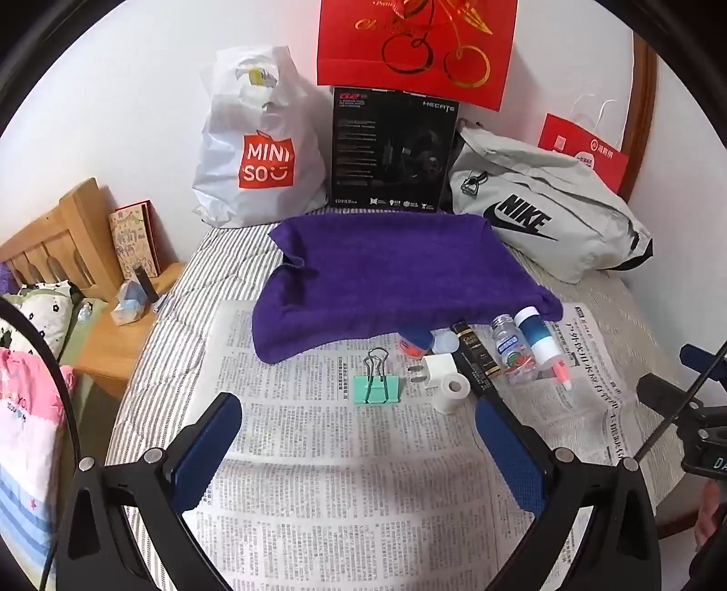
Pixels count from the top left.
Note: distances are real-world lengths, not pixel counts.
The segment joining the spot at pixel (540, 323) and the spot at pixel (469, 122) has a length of 0.405 metres.
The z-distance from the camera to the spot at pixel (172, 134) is 0.424 metres.
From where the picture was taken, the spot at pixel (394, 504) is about 0.182 metres away.
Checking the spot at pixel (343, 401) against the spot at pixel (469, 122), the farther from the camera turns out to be the spot at pixel (469, 122).
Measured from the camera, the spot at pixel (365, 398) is 0.249 metres away.
